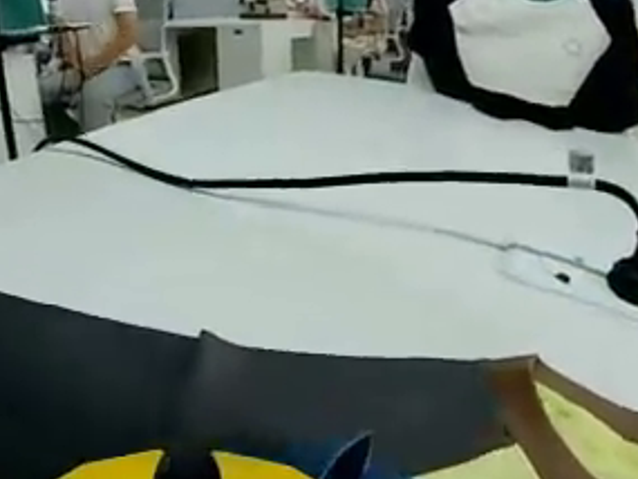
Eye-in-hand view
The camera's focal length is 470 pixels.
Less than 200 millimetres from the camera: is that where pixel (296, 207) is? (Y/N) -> N
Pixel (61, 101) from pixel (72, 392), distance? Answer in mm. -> It comes to 2126 millimetres.
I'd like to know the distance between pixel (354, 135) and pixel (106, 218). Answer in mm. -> Estimated: 293 millimetres.
